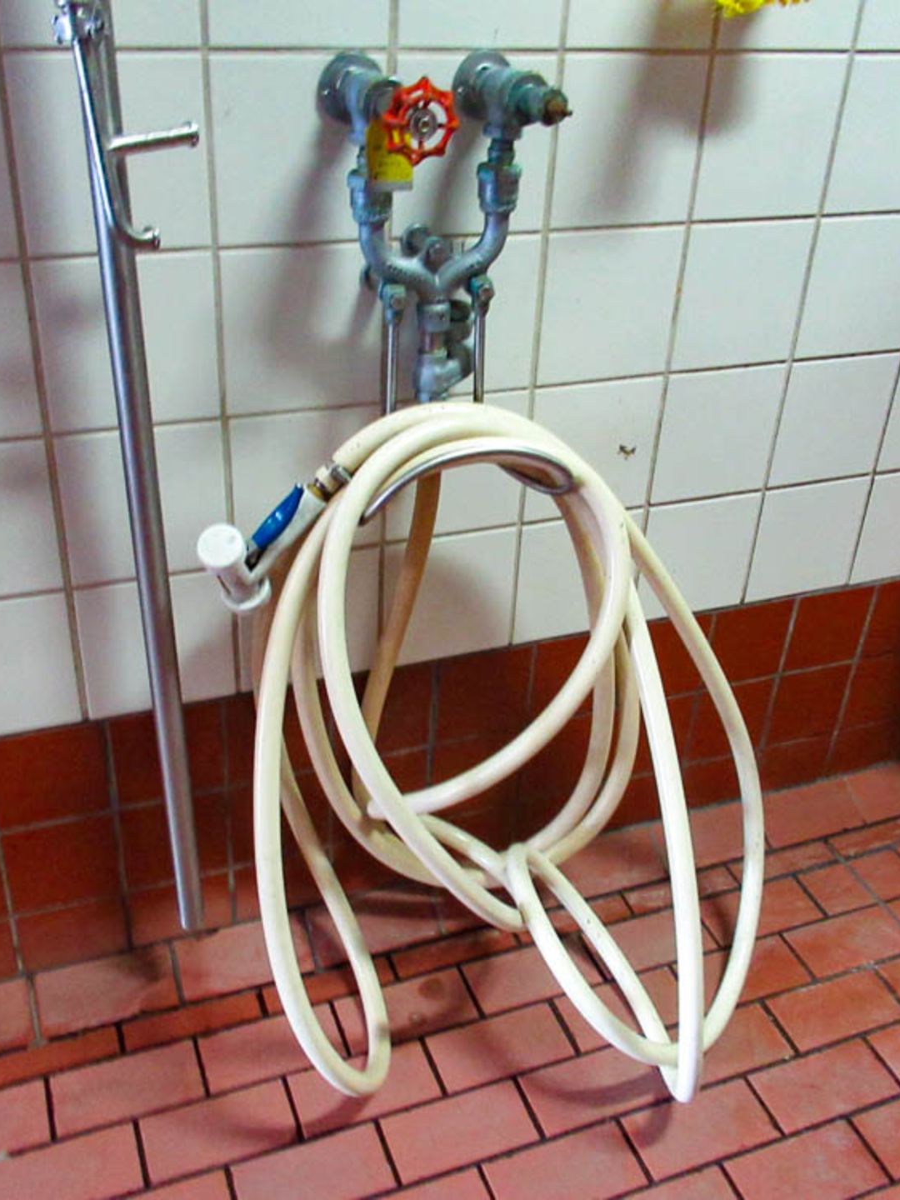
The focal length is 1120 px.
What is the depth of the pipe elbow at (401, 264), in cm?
111.2
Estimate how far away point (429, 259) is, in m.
1.110
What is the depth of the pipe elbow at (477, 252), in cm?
113.3
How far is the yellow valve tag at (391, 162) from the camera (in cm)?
104.8
